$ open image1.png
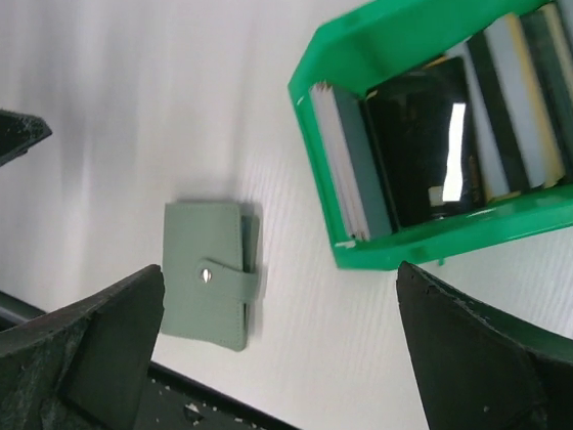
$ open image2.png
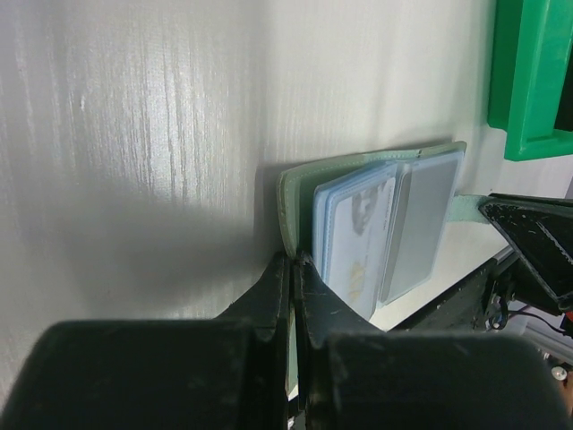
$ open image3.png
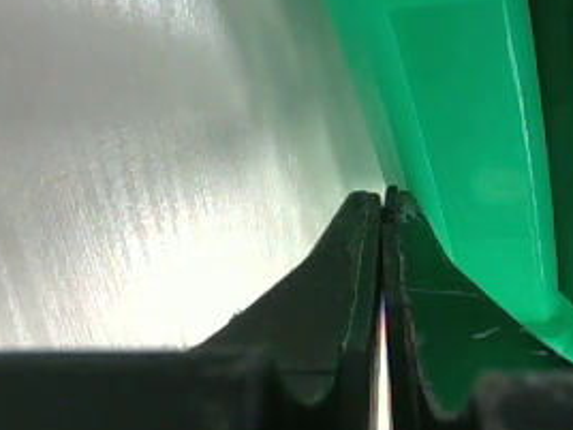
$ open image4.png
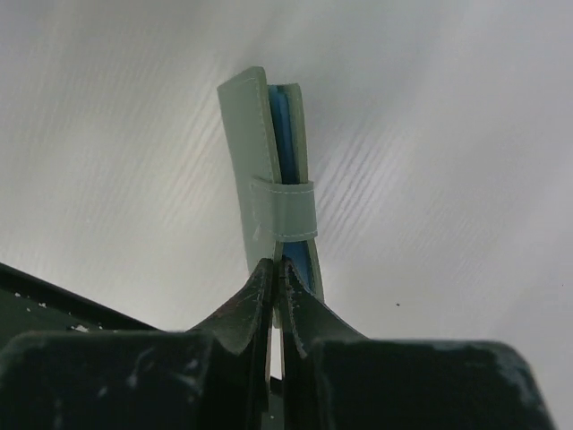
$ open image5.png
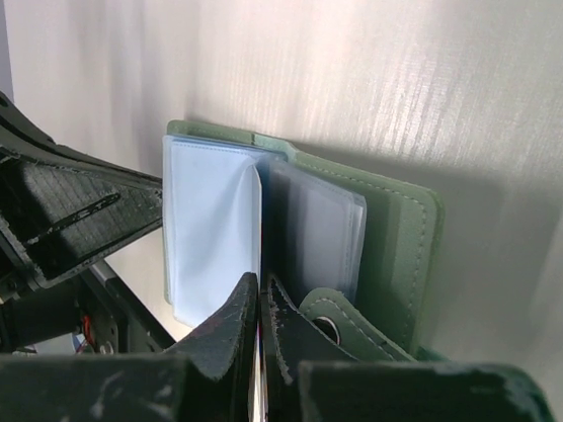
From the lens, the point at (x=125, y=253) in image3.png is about 15.4 cm away.
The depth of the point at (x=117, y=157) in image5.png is 28.4 cm.
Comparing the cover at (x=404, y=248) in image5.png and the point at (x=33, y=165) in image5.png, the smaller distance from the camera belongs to the cover at (x=404, y=248) in image5.png.
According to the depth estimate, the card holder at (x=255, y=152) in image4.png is 14.5 cm from the camera.
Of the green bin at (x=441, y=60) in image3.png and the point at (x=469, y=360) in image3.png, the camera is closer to the point at (x=469, y=360) in image3.png.
